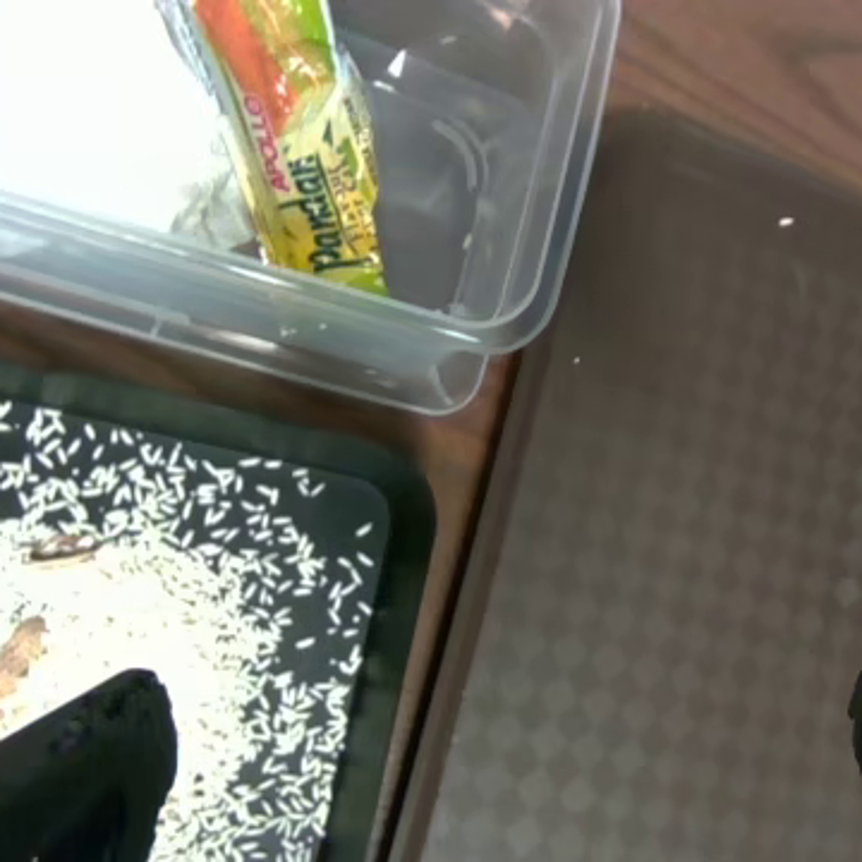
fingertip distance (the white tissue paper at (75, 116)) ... 26.9 cm
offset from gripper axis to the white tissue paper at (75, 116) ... 15.0 cm left, 5.3 cm up
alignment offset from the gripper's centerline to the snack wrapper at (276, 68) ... 7.8 cm left, 6.8 cm up
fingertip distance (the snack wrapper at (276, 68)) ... 24.1 cm
